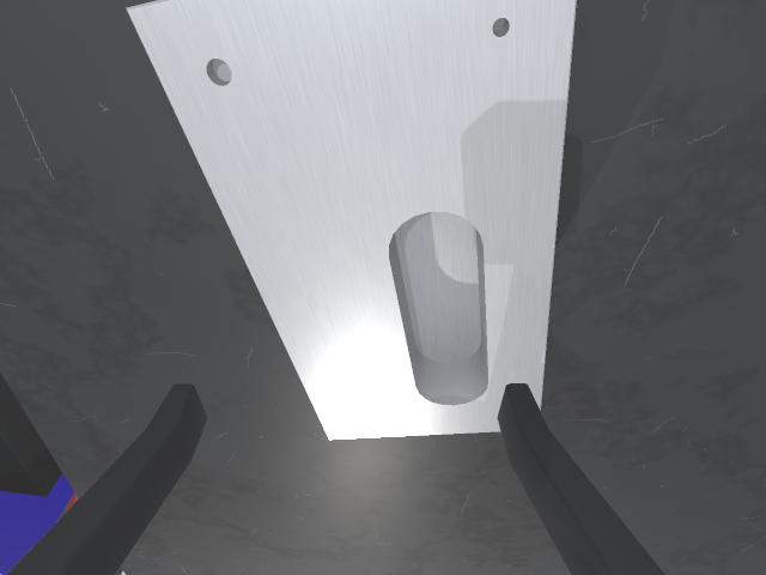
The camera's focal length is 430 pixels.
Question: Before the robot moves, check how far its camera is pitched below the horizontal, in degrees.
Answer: 50°

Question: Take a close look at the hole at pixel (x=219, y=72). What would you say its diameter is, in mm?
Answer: 7 millimeters

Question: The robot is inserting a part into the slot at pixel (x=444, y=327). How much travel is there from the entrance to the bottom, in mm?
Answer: 28 millimeters

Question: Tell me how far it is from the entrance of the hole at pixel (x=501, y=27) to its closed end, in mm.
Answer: 8 millimeters

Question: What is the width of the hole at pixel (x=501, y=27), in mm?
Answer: 4 millimeters

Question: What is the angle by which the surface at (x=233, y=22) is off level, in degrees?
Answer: 0°

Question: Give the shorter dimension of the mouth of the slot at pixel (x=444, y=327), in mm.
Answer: 34 millimeters

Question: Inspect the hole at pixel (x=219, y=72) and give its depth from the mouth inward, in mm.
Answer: 5 millimeters

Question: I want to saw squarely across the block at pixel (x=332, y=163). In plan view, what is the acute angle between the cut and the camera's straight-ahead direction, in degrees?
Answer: 80°

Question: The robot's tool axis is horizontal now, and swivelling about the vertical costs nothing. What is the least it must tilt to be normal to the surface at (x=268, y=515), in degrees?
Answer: 90°

